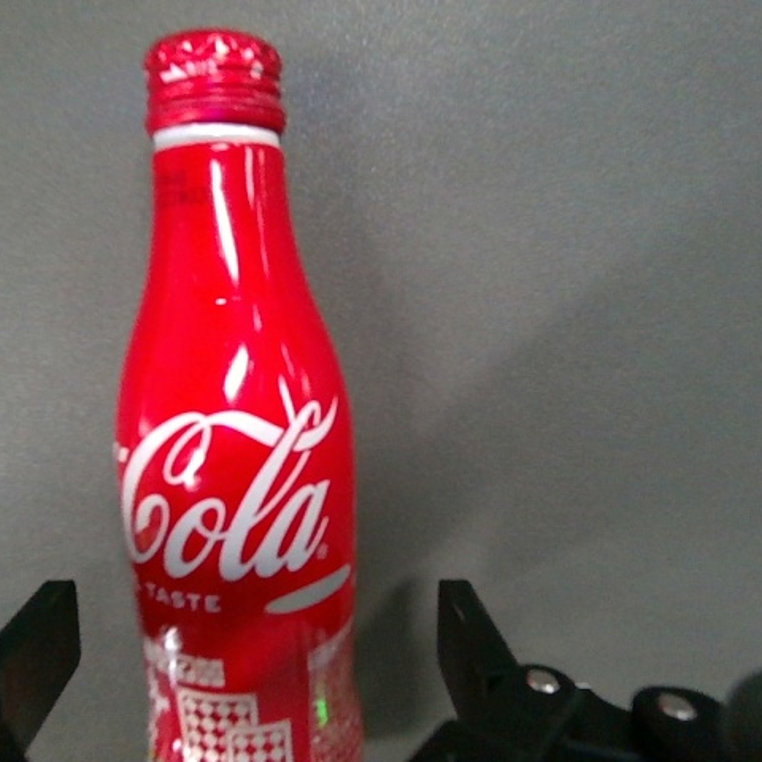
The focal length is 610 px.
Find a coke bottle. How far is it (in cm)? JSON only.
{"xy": [235, 437], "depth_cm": 10.8}
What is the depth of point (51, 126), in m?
0.15
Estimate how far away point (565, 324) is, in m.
0.16
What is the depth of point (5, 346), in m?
0.16
